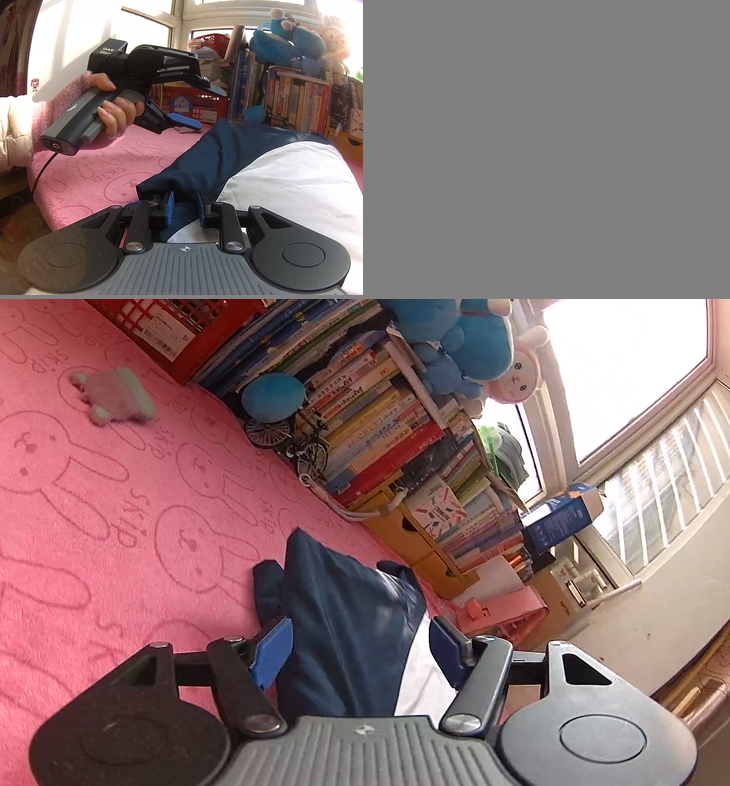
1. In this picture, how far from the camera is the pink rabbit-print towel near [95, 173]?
21.8 cm
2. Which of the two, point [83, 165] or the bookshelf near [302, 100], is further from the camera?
the bookshelf near [302, 100]
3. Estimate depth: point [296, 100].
47.0 cm
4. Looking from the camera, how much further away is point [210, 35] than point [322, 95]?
11.8 cm
